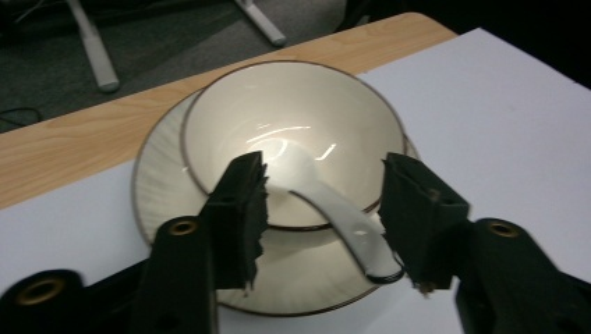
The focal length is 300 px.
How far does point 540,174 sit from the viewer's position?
24.8 cm

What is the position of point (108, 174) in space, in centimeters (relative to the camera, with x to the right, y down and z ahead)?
(-13.3, 0.5, 21.3)

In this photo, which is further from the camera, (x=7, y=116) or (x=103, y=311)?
(x=7, y=116)

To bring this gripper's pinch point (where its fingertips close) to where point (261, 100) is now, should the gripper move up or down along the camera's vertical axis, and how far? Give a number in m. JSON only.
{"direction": "up", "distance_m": 0.050}

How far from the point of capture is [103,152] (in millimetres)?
249

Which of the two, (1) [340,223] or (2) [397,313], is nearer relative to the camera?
(1) [340,223]

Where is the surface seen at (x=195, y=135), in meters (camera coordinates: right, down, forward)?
(-0.052, -0.016, 0.156)

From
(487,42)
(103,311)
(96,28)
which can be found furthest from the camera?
(96,28)

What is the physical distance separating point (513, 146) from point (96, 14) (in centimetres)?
183.2

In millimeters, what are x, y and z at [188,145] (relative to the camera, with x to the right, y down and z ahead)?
(-52, -11, 147)

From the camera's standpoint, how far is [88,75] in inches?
47.75

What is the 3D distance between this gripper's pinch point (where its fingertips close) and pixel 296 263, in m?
0.08

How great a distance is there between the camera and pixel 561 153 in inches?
10.43

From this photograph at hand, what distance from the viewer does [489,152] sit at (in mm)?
259

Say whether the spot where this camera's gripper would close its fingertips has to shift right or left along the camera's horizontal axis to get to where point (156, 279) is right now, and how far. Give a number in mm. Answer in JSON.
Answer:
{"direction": "left", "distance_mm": 35}

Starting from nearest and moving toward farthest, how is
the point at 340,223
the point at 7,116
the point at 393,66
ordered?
the point at 340,223
the point at 393,66
the point at 7,116

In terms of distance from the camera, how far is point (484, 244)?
64 millimetres

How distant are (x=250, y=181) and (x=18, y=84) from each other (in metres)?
1.54

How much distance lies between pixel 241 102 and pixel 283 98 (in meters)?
0.03

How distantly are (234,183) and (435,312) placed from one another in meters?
0.16

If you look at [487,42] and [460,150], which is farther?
[487,42]

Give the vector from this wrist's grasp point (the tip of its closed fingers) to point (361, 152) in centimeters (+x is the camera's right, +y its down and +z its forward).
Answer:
(3.1, -1.7, 7.1)

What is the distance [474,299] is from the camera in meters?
0.07

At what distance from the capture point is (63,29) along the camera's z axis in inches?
54.12

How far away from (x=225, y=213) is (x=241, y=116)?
12.5 cm

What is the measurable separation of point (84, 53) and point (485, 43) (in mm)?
1507

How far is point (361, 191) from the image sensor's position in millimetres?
180
